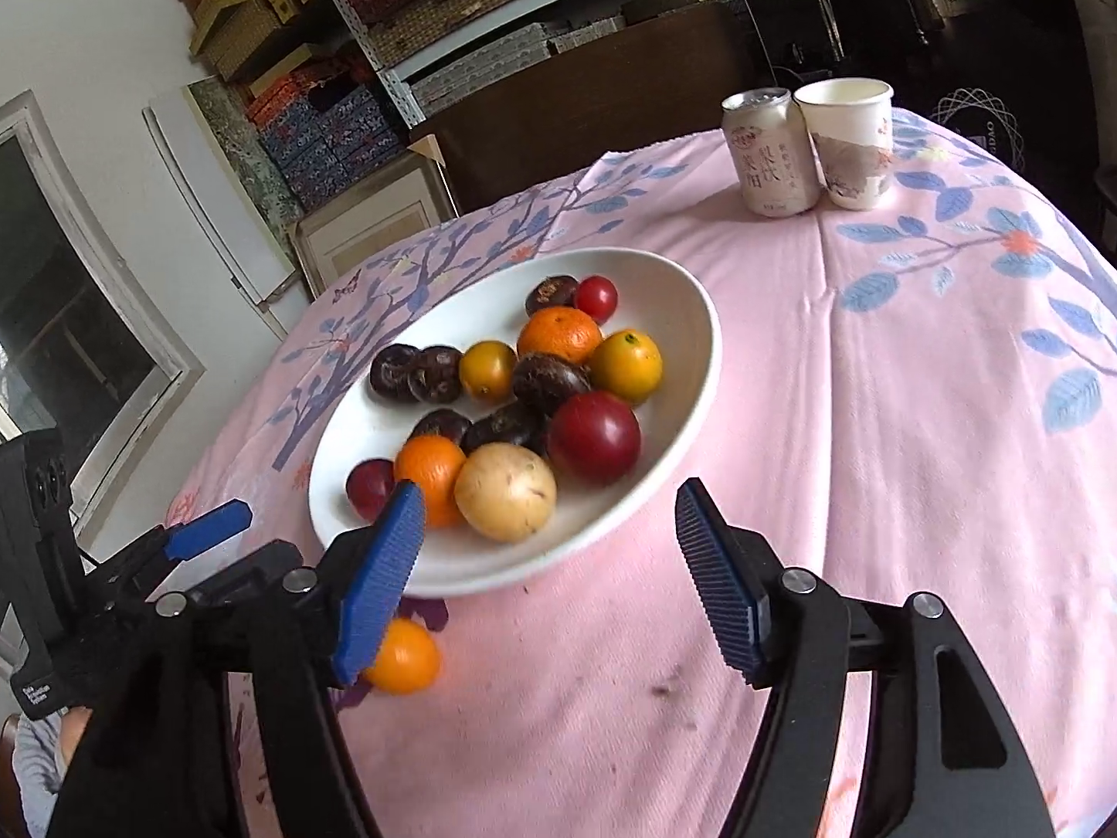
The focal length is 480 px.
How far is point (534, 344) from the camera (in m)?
0.252
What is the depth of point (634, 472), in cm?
20.1
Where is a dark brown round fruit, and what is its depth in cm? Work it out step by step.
Pixel: (388, 374)
Edge pixels: (391, 399), (395, 344)
Apparent size = √((395 - 391)² + (399 - 344)²) = 55 px
Real size ≈ 3.9 cm
Depth = focal length · real size / apparent size = 480 · 3.9 / 55 = 34.0 cm
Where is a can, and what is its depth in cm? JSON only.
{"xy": [762, 123], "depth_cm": 27.3}
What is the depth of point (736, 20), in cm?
78.2
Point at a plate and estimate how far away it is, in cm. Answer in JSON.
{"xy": [663, 301], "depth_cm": 27.3}
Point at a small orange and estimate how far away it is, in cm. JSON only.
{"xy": [431, 461], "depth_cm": 20.8}
